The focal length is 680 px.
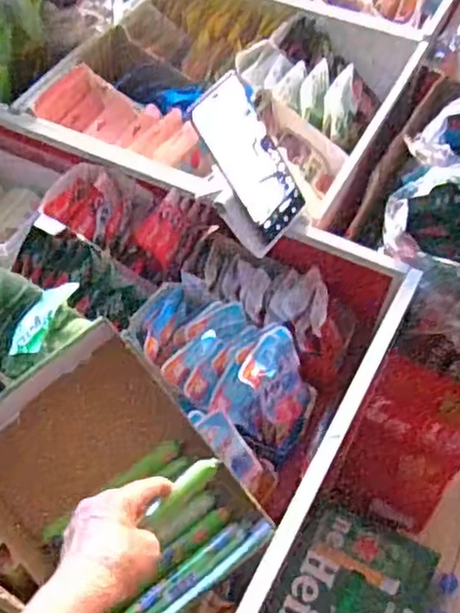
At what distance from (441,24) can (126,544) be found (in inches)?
38.17

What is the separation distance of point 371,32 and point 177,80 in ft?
1.087

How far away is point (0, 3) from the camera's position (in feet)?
3.260

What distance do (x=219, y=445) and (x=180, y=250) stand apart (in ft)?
0.744

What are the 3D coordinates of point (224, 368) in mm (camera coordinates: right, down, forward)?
(-6, 64, 696)

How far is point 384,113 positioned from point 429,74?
22.4 cm

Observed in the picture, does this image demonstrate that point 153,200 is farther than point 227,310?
Yes

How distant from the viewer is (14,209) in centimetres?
88.9

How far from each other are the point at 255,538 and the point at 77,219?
0.422 m

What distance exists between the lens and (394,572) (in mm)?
897

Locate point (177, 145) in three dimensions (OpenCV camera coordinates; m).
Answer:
(-0.068, -0.207, 0.885)

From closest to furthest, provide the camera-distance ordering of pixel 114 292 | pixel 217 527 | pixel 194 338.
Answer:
1. pixel 217 527
2. pixel 194 338
3. pixel 114 292

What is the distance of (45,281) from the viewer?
30.51 inches

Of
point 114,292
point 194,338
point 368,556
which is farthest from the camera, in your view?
point 368,556

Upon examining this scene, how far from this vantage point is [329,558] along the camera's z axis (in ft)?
2.946

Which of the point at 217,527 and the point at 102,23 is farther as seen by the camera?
the point at 102,23

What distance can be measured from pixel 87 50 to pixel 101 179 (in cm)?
27.1

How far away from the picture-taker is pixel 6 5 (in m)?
0.995

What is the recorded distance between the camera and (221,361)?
69.9cm

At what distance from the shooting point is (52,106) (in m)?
0.914

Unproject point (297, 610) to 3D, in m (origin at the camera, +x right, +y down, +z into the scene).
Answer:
(0.086, 0.389, 0.849)

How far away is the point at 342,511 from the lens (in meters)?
0.935

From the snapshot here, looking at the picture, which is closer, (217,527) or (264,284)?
(217,527)
